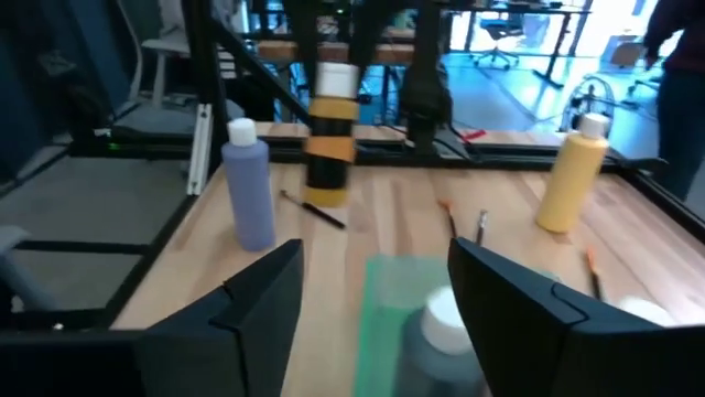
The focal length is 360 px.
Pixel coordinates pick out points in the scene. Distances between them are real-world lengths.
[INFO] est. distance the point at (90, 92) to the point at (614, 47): 5.22 metres
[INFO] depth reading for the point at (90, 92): 0.60 metres
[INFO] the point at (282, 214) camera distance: 0.52 metres
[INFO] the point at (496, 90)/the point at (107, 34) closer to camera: The point at (107, 34)
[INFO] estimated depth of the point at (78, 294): 1.43 metres
